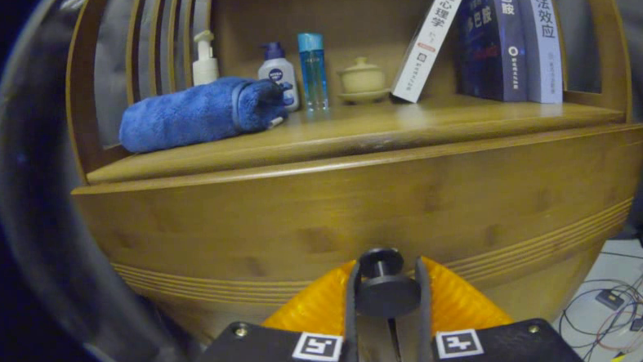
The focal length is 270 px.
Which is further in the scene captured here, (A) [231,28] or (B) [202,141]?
(A) [231,28]

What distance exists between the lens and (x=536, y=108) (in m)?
0.180

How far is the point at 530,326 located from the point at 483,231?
0.116m

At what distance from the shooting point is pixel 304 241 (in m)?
0.163

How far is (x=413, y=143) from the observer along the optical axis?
0.158 meters

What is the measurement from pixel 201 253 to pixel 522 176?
23.4 centimetres

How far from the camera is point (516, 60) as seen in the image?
0.697 ft

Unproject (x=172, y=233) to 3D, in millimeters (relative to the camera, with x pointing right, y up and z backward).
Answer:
(-115, -45, -176)

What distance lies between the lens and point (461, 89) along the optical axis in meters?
0.388

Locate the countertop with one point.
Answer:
[383,128]

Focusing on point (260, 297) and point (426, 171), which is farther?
point (260, 297)

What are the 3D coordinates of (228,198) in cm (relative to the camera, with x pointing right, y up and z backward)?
(-5.8, -1.3, -15.9)

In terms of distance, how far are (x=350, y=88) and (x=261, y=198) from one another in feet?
0.934

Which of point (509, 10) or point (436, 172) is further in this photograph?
point (509, 10)

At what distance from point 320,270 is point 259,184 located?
0.074 m

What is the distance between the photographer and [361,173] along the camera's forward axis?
149mm

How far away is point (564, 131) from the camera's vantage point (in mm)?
133

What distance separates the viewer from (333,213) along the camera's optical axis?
156 mm
